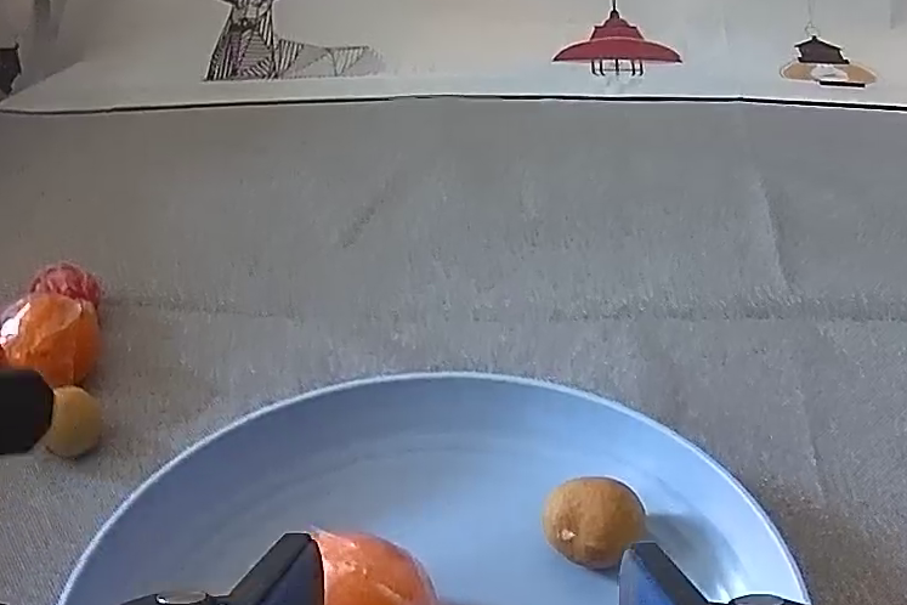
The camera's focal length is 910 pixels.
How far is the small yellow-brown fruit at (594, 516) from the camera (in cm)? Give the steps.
Physical size ≈ 2.6 cm
Edges: (559, 552), (626, 485)
Size in the image = √((626 - 559)² + (552 - 485)²) = 95 px
Depth = focal length × physical size / size in the image = 910 × 2.6 / 95 = 24.9 cm
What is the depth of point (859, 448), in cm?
29.0
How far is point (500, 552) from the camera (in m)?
0.264
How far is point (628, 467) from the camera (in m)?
0.270
